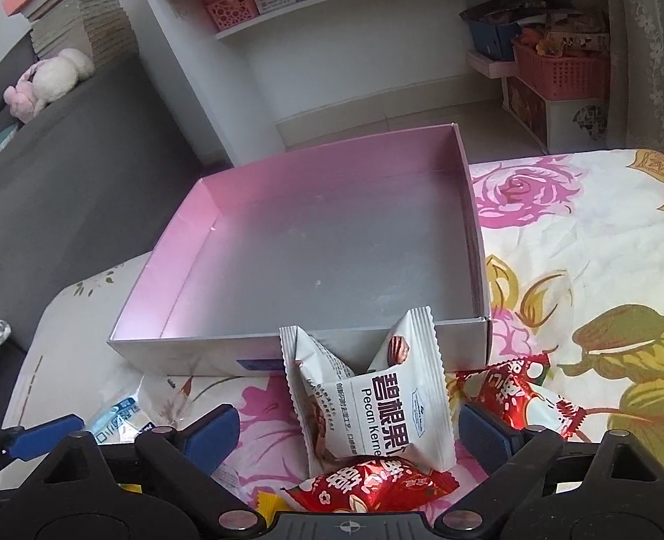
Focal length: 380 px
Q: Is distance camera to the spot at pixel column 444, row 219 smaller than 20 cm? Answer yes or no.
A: No.
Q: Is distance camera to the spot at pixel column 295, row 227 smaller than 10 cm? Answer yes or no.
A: No.
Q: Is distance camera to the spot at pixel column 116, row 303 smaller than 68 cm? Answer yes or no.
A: Yes.
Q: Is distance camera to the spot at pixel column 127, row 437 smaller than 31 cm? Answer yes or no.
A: Yes.
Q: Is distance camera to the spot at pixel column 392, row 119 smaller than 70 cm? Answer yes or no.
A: No.
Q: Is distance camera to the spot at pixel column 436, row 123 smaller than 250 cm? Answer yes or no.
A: Yes.
